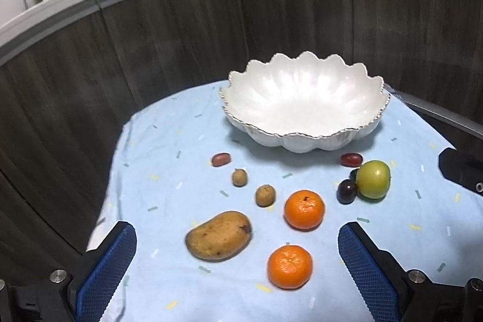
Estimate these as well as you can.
Query: Scanning the picture left to right like English text, which would you reach first, the green apple or the mango?
[a] the green apple
[b] the mango
Result: b
Query: Filling the blank in 'the mango is to the ___ of the dark plum', which word makes it false, left or right?
[a] left
[b] right
Result: b
Query: When handing tools across in bottom-to-top image order, which of the mango or the green apple passes over first?
[a] the green apple
[b] the mango
Result: b
Query: With the camera turning rightward, would whatever is at the centre of the current view leave the shot earlier or later than the dark plum?
[a] earlier
[b] later
Result: a
